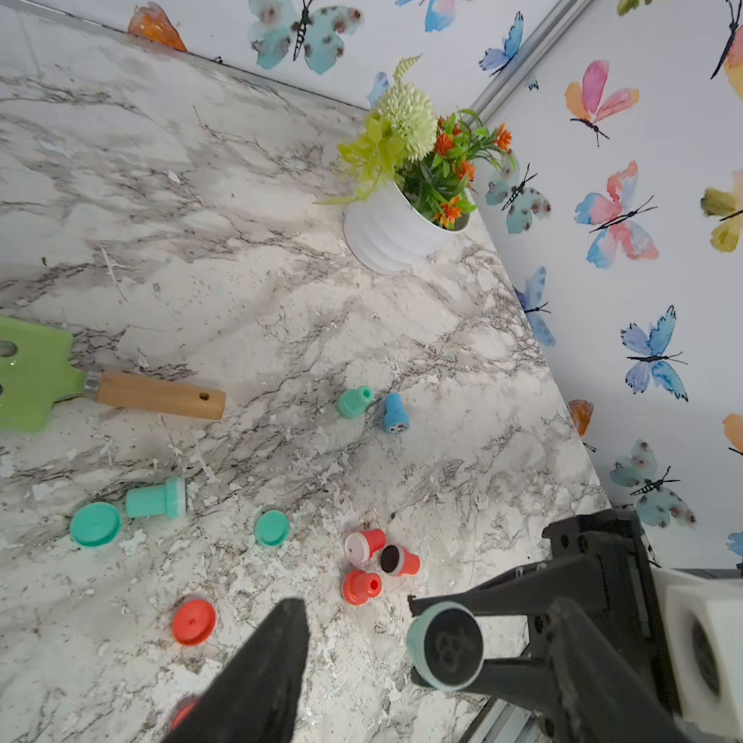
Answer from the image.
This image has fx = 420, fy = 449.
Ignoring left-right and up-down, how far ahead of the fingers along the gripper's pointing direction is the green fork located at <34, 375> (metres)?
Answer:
0.184 metres
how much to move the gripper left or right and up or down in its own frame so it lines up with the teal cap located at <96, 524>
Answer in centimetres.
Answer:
left by 21.2 centimetres / down by 11.4 centimetres
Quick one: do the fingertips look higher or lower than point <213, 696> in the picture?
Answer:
higher
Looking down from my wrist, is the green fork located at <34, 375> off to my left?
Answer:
yes
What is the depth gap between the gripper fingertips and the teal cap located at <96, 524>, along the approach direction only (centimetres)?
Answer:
14.0 centimetres
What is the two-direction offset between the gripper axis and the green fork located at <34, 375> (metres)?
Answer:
left by 0.256 metres / down by 0.034 metres
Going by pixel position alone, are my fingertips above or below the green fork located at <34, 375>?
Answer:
below
